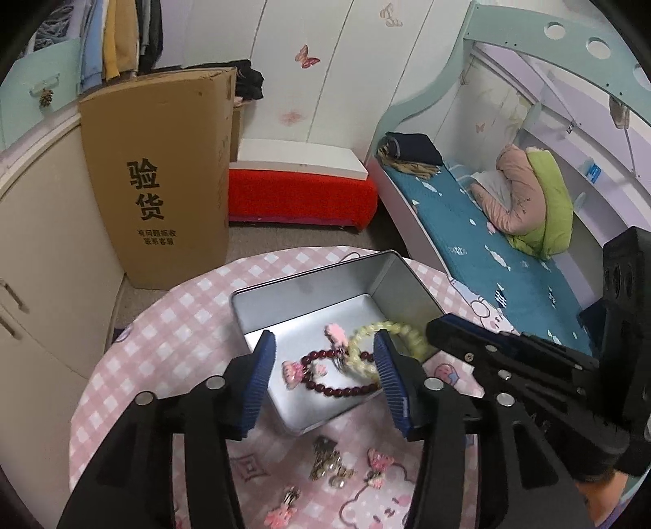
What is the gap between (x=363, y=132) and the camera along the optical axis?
130.2 cm

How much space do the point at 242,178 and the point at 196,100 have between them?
57.9 cm

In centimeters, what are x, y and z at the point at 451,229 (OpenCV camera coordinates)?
(53.7, -18.7, 98.2)

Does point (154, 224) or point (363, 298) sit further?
point (154, 224)

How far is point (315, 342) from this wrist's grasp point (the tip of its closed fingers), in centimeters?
8.6

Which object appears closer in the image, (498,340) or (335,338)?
(498,340)

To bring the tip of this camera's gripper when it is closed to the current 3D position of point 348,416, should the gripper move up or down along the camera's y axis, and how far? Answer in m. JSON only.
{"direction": "down", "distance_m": 0.080}

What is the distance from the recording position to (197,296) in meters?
0.212

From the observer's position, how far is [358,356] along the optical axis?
0.661ft

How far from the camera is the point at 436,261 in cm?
89.4

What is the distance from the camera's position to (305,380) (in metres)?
0.187

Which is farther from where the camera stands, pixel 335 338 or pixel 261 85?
pixel 261 85

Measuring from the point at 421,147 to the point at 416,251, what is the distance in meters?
0.627

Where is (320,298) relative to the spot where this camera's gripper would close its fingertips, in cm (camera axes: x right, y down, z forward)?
(-0.6, -1.3, 8.3)

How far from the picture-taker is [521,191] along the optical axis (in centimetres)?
101.1

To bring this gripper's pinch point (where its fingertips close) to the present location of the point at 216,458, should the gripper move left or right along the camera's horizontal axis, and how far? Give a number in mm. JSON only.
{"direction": "left", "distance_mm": 27}

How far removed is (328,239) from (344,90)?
84.0 centimetres

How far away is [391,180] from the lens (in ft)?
3.882

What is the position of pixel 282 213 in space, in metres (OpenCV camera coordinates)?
(-0.220, -0.297, 1.219)

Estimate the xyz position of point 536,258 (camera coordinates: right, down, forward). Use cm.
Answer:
(127.0, -8.7, 113.2)

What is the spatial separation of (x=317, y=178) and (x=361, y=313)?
39.06 inches

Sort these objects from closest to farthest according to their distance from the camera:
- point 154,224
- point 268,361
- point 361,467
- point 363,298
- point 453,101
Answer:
point 268,361
point 361,467
point 363,298
point 154,224
point 453,101

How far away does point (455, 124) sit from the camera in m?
1.280

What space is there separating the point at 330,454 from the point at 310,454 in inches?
0.61

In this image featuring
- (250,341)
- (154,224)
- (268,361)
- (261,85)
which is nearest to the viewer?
(268,361)

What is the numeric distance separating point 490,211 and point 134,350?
1549mm

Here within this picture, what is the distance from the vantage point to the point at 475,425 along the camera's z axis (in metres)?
0.061
